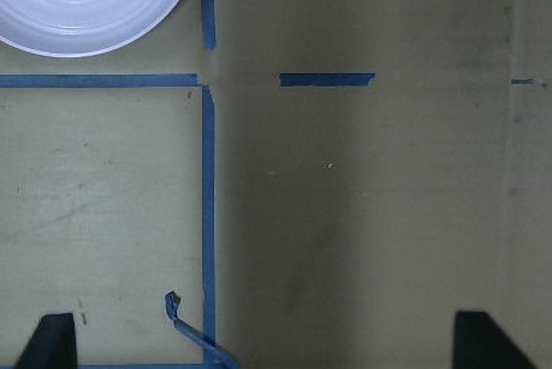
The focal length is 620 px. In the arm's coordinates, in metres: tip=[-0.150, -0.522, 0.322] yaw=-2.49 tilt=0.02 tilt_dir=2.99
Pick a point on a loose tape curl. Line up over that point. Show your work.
Loose tape curl: at (190, 329)
Going straight down, the gripper lands at: (230, 119)
Gap right in the picture: about -0.034 m
Gap up in the picture: about -0.174 m
Picture right, in the arm's axes = (cos(yaw), sin(yaw)) = (cos(-2.49), sin(-2.49)) = (-0.795, -0.606)
Picture up, in the arm's axes = (-sin(yaw), cos(yaw)) = (0.606, -0.795)
Move = gap right * picture right + gap up * picture up = -0.034 * (-0.795, -0.606) + (-0.174) * (0.606, -0.795) = (-0.078, 0.159) m
Goal = tip + move = (-0.150, -0.522) + (-0.078, 0.159) = (-0.228, -0.363) m
Distance to move = sqrt((-0.078)^2 + 0.159^2) = 0.177 m
Lined up to begin with (within 0.02 m)? 0.177 >= 0.02, so no
